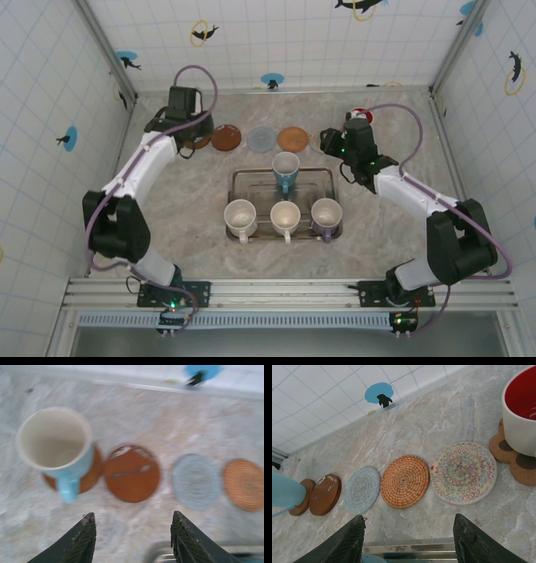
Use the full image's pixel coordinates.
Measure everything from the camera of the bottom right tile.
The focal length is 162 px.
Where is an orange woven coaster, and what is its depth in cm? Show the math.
Position in the image: (405, 481)
Endpoints: (396, 508), (413, 455)
Size in pixels = √((413 - 396)² + (508 - 455)²) = 56 px
Actual size ≈ 10.6 cm
Depth = focal length × actual size / size in pixels = 162 × 10.6 / 56 = 30.7 cm
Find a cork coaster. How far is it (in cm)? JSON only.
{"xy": [516, 457], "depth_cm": 22.5}
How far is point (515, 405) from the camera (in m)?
0.21
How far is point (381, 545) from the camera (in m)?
0.28
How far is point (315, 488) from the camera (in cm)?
44.3
